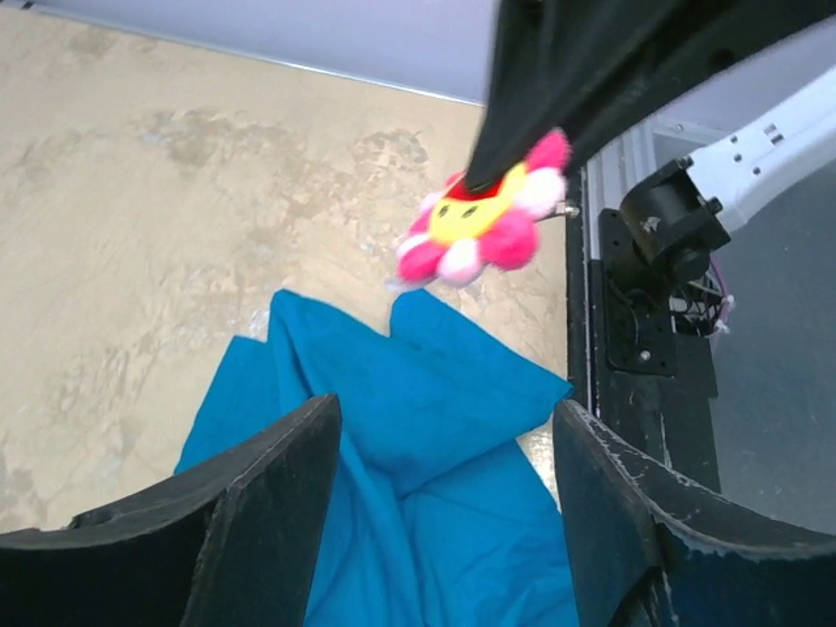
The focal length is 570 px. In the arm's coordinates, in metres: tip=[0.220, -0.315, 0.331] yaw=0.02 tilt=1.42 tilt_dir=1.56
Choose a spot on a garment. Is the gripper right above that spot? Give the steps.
Garment: at (440, 545)
Going straight down, the gripper lands at: (393, 577)
Gap right in the picture ~ 0.036 m
Gap up in the picture ~ 0.027 m
Picture right, in the arm's axes = (cos(yaw), sin(yaw)) = (cos(0.02), sin(0.02)) = (1.000, 0.020)
Picture up, in the arm's axes = (-sin(yaw), cos(yaw)) = (-0.020, 1.000)
Move = gap right * picture right + gap up * picture up = 0.036 * (1.000, 0.020) + 0.027 * (-0.020, 1.000) = (0.035, 0.028) m
New position = tip + move = (0.220, -0.315) + (0.035, 0.028) = (0.255, -0.287) m
Length of the move = sqrt(0.035**2 + 0.028**2) = 0.045 m
Lined up (within 0.02 m)? 0.045 >= 0.02, so no
